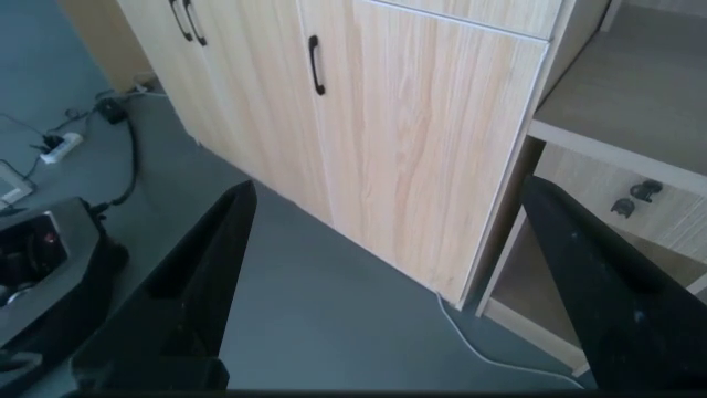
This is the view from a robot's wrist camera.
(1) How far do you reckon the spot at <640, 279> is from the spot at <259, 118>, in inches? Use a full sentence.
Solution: Measured in 3D, the distance from the spot at <640, 279> to the spot at <259, 118> is 39.1in.
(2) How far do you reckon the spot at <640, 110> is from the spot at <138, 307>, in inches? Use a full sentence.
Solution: Measured in 3D, the distance from the spot at <640, 110> to the spot at <138, 307> is 26.1in.
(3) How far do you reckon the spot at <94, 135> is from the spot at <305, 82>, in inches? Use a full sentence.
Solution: Measured in 3D, the distance from the spot at <94, 135> to the spot at <305, 82> is 49.3in.
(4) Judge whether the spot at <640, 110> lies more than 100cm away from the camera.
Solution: no
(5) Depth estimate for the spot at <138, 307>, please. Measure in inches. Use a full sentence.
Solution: The z-distance from the camera to the spot at <138, 307> is 3.1in.
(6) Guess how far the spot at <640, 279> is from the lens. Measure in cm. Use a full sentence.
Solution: Along the camera's viewing axis, the spot at <640, 279> is 8.5cm out.
